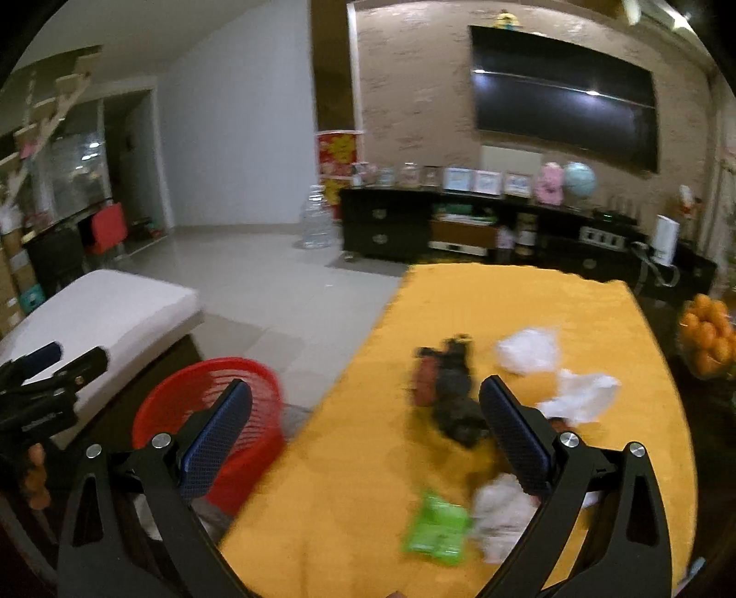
Which one is less deep in the scene, the green packet seen at (437,529) or the cloth seen at (368,460)?
Answer:
The green packet.
Give the depth of the spot at pixel (207,250) relative to the camera. (Unit: centimetres) A rough figure will do.
Answer:
Around 214 cm.
Checking: how far is the spot at pixel (419,170) from my camera right now? (Unit: centimetres) A rough figure will do.
Answer:
Around 134 cm.
Estimate the camera's range to the spot at pixel (579,211). (Unit: centimetres) A rough figure will do.
Answer:
Around 104 cm.
